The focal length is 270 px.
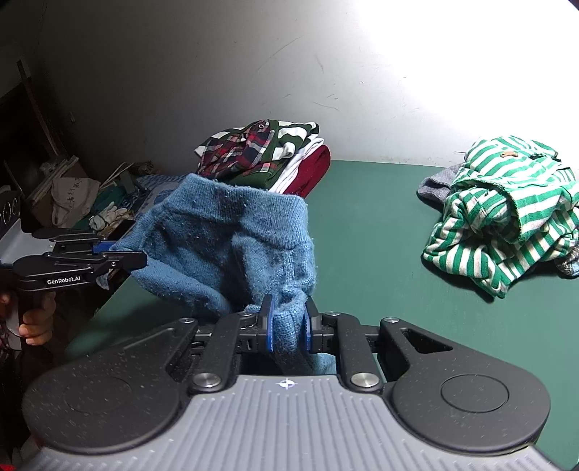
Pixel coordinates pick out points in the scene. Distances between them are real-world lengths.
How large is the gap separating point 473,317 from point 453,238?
0.329 ft

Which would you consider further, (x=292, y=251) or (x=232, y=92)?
(x=232, y=92)

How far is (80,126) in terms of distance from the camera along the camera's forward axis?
4.151 feet

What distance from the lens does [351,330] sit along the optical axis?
0.282 ft

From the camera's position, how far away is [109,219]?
77.4cm

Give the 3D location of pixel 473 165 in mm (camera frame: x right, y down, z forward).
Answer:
(266, -103, 313)

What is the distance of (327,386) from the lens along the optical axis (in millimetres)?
55

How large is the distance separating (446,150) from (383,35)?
0.251 m

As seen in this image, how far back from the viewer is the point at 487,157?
0.295m

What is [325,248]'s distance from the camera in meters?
0.405

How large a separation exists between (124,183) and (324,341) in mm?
948

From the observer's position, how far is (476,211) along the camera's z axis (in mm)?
247

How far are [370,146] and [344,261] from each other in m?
0.296

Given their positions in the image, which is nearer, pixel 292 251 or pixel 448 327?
pixel 292 251

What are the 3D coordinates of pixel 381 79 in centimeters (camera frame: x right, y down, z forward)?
(17.4, -29.5, 42.6)

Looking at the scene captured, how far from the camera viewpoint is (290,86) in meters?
0.532

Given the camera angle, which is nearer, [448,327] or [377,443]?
[377,443]

